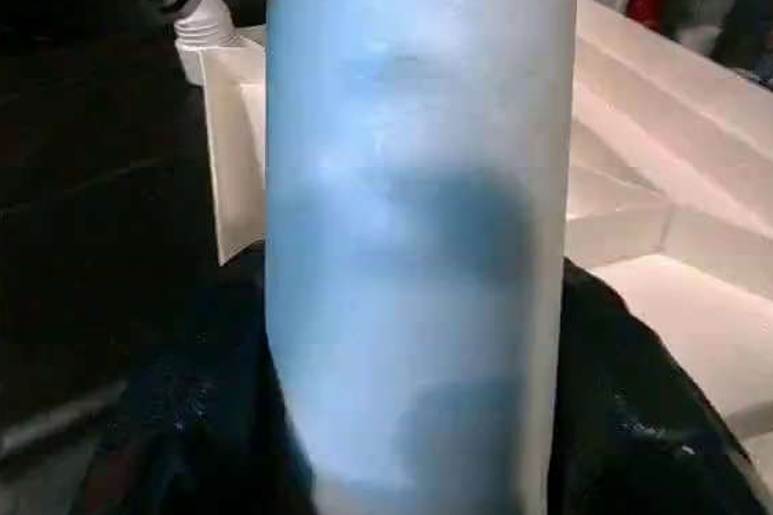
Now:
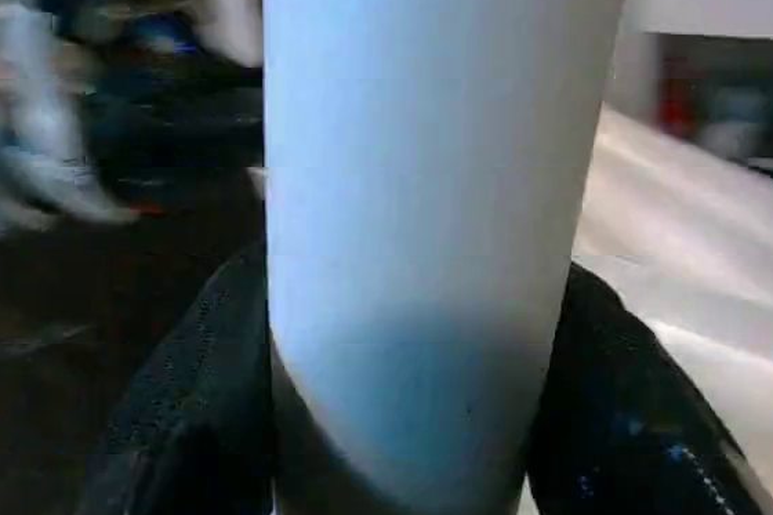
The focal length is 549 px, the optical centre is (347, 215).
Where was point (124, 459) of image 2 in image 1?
on the gripper
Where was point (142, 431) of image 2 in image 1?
on the gripper
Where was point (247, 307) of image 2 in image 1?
on the gripper
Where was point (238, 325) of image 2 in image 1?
on the gripper
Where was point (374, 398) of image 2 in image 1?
out of view
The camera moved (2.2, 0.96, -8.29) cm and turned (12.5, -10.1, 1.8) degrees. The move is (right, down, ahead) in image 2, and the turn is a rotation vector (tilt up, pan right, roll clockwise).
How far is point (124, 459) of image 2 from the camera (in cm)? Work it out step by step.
In image 1: it moves with the camera, so can't triangulate
Depth by eye ~ 5.5 cm
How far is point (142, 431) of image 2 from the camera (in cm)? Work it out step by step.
In image 1: it moves with the camera, so can't triangulate
Depth by eye ~ 5.7 cm
